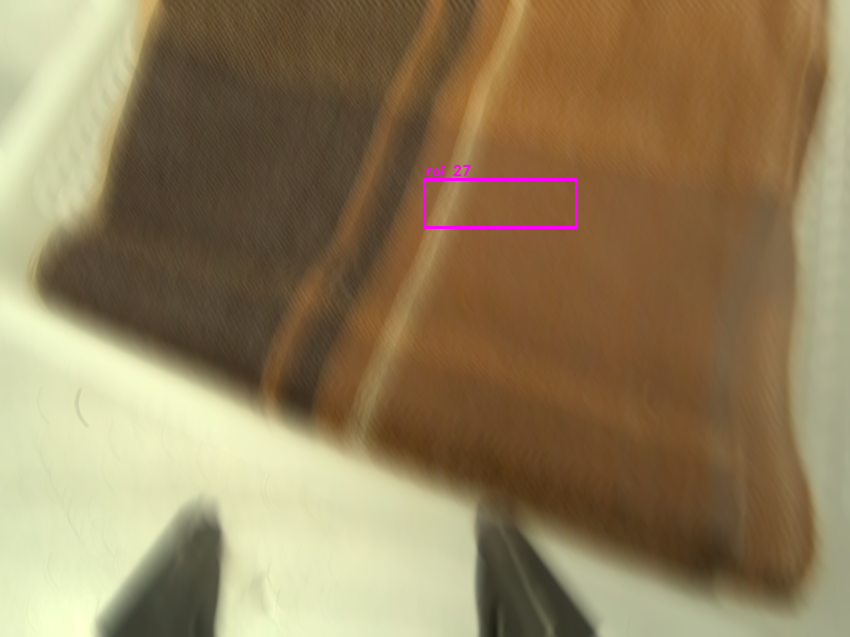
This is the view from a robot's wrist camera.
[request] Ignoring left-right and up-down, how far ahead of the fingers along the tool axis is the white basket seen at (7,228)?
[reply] Something like 5.8 inches.
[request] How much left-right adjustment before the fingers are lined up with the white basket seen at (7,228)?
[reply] 6.1 inches left, approximately.
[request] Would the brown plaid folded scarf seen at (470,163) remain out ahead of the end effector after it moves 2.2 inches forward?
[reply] yep
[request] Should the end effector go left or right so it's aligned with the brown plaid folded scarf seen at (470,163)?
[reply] It's right for the brown plaid folded scarf seen at (470,163).
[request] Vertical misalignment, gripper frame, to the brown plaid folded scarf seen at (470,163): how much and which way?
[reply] The brown plaid folded scarf seen at (470,163) is 0.8 inches up.
